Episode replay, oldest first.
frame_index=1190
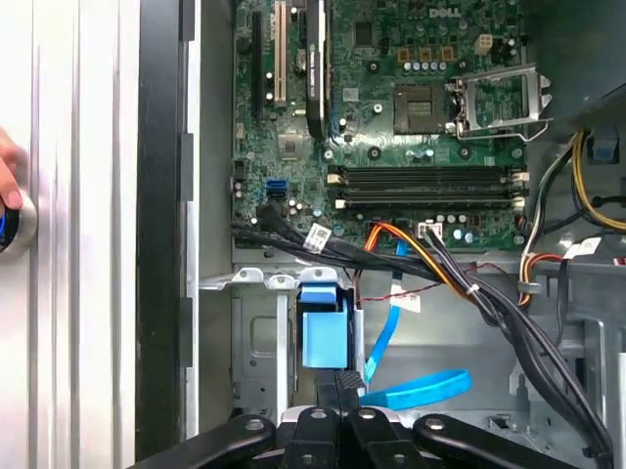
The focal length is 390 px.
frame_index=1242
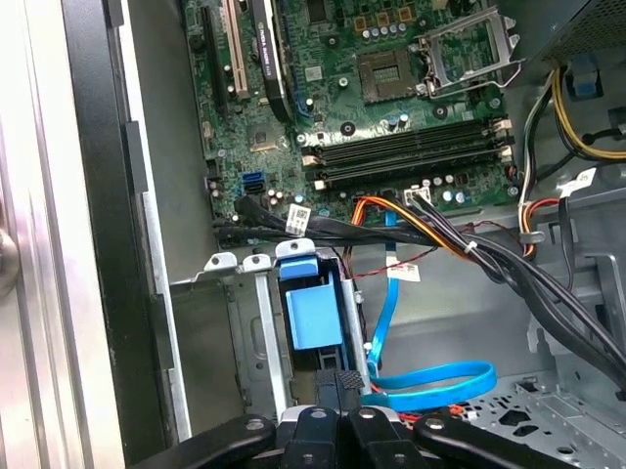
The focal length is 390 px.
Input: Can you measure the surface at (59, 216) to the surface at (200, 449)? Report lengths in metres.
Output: 0.335 metres.
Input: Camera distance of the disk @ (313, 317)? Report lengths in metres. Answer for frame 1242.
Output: 0.170 metres.
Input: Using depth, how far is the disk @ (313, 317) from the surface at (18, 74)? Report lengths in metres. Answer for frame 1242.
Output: 0.384 metres.
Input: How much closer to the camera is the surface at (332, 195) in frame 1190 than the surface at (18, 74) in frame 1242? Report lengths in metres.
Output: 0.052 metres.
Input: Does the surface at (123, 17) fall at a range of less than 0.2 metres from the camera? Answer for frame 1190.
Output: No.
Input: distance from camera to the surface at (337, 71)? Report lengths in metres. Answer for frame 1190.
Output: 0.332 metres.
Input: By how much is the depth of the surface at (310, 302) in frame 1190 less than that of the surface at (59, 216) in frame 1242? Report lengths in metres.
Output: 0.165 metres.
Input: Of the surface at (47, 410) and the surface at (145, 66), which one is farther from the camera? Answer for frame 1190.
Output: The surface at (47, 410).
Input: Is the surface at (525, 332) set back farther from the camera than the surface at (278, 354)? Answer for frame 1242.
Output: Yes.
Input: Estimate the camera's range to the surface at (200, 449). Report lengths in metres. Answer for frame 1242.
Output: 0.093 metres.
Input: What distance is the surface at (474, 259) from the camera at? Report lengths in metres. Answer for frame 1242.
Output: 0.252 metres.
